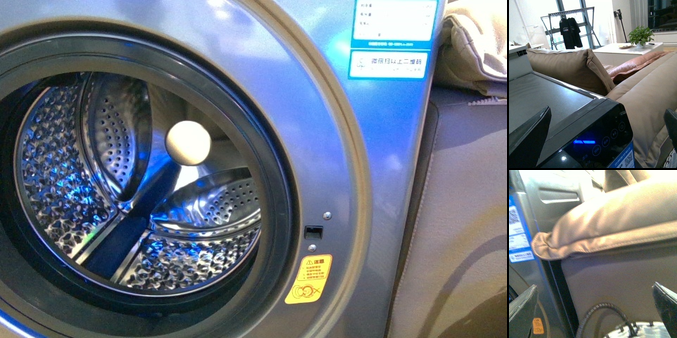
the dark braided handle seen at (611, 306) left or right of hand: right
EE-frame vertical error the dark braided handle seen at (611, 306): down 6.4 inches
